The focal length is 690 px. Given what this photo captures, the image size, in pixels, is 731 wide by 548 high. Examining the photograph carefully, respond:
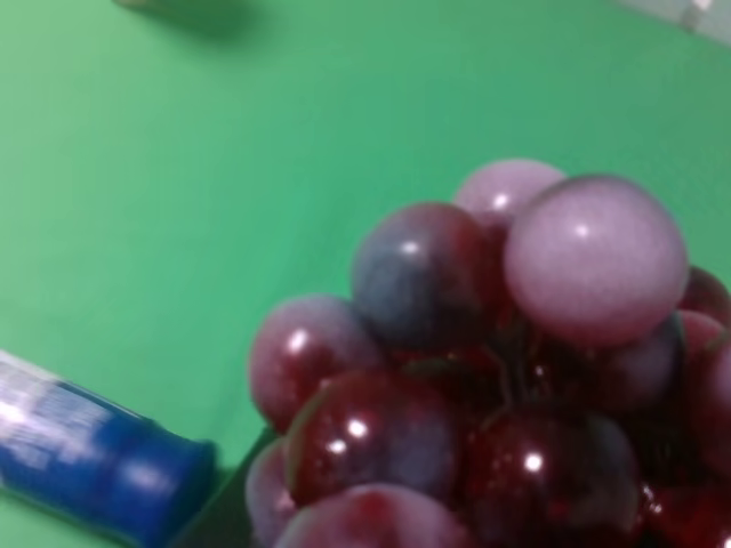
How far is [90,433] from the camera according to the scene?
0.943ft

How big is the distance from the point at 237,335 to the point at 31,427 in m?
0.10

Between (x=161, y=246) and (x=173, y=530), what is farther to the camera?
(x=161, y=246)

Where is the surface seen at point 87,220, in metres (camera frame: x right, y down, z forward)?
(-0.154, -0.030, 0.384)

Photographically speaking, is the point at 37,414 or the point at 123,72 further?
the point at 123,72

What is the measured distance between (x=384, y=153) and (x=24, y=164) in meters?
0.20

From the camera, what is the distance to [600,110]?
1.388 feet

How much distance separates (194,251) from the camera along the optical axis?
0.38m

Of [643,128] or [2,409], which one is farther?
[643,128]

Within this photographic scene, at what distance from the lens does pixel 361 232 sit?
386 mm

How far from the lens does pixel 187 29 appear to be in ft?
1.45

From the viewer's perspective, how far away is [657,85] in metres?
0.43

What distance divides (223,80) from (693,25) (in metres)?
0.29

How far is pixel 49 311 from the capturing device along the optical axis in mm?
361

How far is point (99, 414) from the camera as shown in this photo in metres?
0.29

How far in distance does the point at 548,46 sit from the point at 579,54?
2.0cm

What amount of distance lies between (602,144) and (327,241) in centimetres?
17.3

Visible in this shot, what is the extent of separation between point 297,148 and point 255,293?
0.10m

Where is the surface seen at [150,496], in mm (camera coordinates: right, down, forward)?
(-86, 88, 279)

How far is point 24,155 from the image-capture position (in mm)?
400

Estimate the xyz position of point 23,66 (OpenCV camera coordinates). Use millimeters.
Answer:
(-209, -127, 426)
